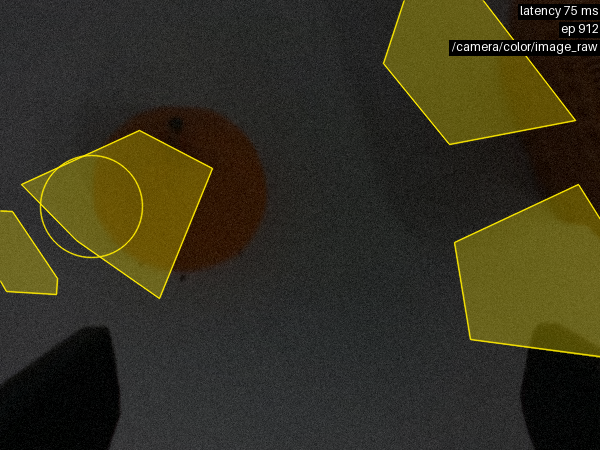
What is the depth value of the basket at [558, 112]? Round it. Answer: Maybe 26 centimetres.
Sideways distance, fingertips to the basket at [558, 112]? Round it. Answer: Maybe 11 centimetres right.
